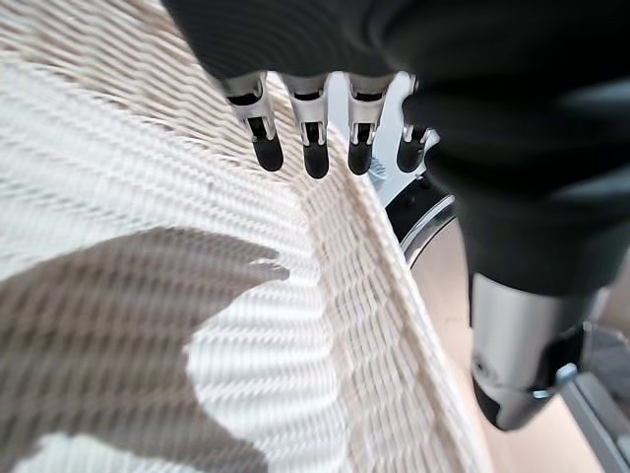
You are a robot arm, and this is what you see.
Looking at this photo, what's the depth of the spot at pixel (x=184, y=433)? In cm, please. Around 12.3 cm.
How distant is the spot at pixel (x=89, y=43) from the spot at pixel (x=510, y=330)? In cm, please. Roughly 22.1 cm in a straight line.
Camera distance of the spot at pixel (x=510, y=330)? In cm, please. Somewhere near 7.0 cm.
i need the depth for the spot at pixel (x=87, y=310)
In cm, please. I'd say 12.0 cm.
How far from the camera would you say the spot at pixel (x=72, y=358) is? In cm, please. About 11.0 cm from the camera.
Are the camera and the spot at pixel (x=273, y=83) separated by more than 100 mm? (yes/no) yes
